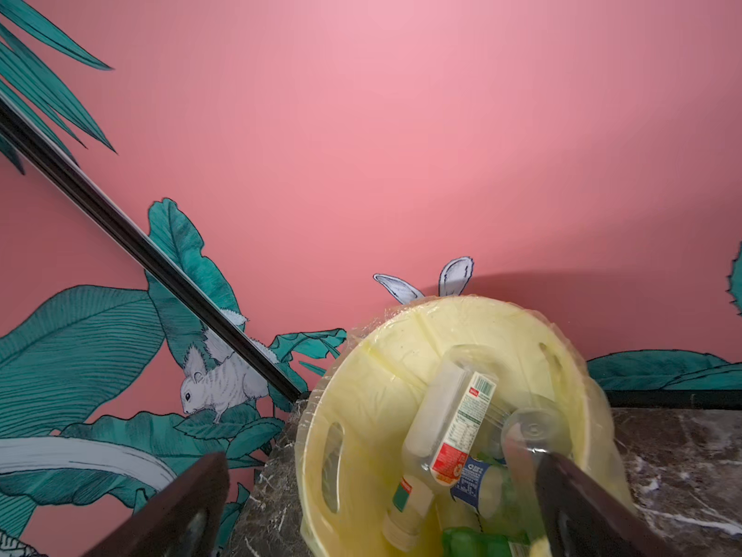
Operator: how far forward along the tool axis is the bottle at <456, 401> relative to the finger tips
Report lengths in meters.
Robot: 0.208
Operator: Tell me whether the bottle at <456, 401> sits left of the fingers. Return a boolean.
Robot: False
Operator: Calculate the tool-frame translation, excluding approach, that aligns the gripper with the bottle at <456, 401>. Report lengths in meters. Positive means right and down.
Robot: [0.087, 0.186]
